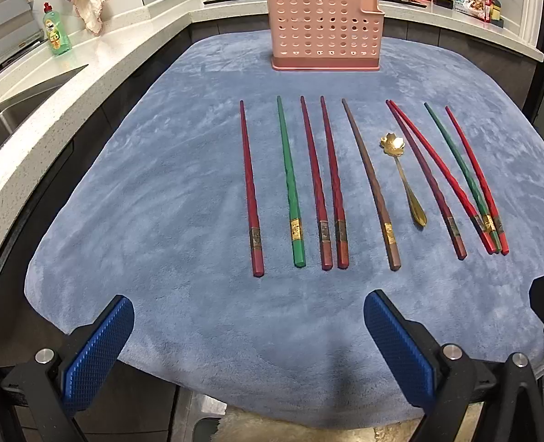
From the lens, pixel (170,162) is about 28 centimeters away.
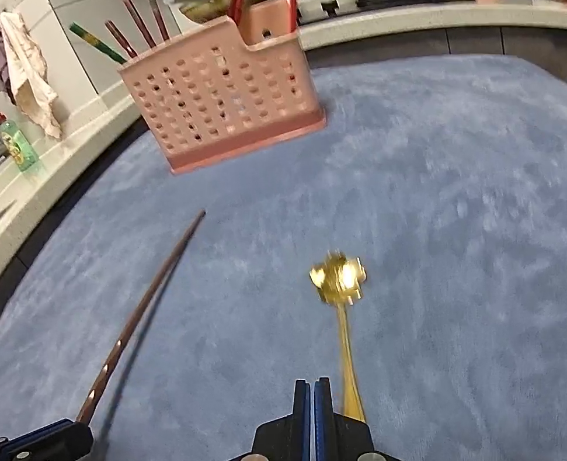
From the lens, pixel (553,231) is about 17 centimeters away.
